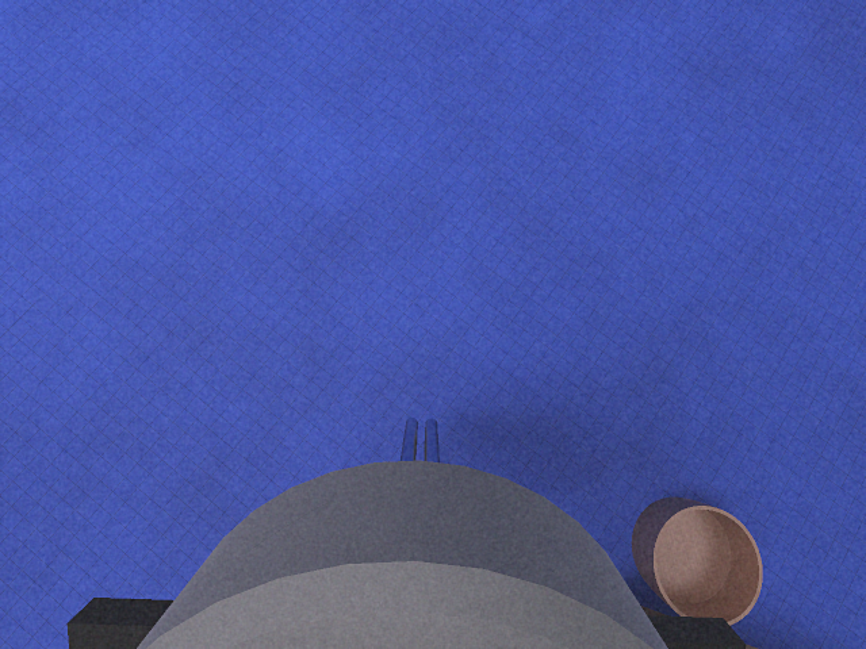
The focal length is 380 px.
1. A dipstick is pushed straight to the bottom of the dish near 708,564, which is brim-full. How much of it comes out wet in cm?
1.6
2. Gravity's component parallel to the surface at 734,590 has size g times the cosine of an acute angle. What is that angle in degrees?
3
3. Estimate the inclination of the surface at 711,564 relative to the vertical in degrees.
90
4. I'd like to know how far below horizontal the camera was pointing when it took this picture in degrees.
80
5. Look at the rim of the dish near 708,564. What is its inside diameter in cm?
4.9
